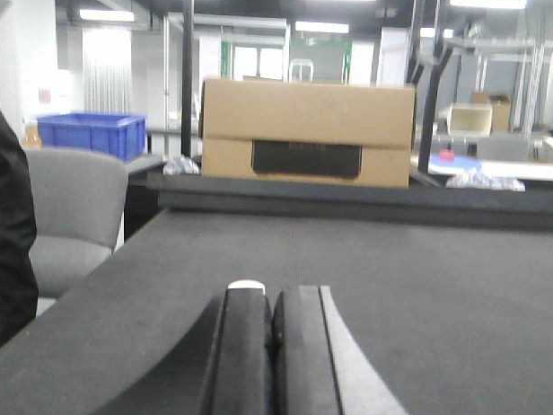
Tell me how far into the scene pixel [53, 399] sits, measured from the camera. Roughly 36.6 cm
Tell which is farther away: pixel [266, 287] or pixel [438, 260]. Pixel [438, 260]
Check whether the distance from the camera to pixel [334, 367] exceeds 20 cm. Nope
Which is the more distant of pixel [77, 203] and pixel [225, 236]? Pixel [77, 203]
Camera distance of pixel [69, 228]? Roughly 109.8 cm
